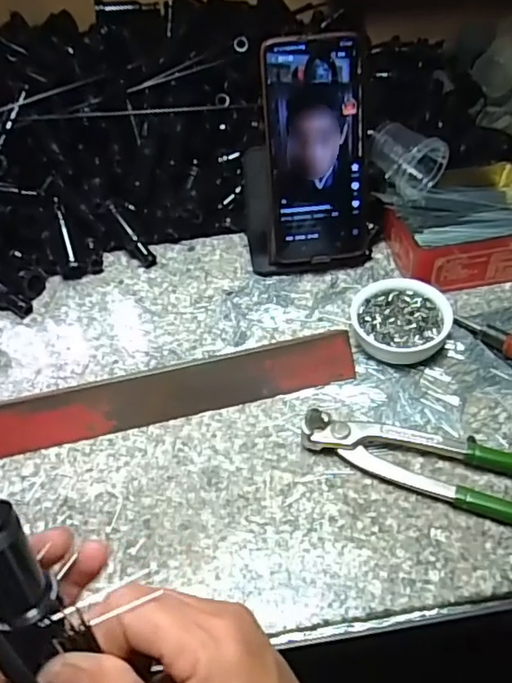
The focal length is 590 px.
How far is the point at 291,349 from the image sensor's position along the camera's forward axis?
423mm

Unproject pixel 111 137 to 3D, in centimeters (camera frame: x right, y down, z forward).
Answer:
(-13.4, -18.9, 55.0)

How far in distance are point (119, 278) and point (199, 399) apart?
166 millimetres

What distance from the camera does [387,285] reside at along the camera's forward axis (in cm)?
46.2

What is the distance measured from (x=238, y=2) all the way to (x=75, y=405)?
18.89 inches

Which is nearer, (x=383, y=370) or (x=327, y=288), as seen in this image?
(x=383, y=370)

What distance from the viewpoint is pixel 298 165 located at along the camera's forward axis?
46.9 centimetres

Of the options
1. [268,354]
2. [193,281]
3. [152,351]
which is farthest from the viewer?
[193,281]

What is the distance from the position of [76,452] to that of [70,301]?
6.20 inches

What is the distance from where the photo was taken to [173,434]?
16.20 inches

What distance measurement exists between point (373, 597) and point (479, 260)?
0.274 m

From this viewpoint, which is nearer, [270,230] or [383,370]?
[383,370]

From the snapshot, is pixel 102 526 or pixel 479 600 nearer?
pixel 479 600

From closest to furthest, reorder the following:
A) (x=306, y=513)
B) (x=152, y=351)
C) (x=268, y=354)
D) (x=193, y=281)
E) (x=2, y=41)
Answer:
(x=306, y=513) → (x=268, y=354) → (x=152, y=351) → (x=193, y=281) → (x=2, y=41)

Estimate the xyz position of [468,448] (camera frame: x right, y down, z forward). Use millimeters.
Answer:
(133, 67, 369)

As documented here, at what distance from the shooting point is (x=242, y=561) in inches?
13.70

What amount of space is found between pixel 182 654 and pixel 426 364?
0.963 feet

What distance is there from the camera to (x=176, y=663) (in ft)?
0.665

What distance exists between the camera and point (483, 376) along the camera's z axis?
1.396 feet

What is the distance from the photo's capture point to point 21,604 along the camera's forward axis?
7.61 inches

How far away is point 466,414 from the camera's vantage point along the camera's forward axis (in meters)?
0.405

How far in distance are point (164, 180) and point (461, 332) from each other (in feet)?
0.966

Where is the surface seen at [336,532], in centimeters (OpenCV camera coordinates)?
(4.9, 11.5, 35.6)
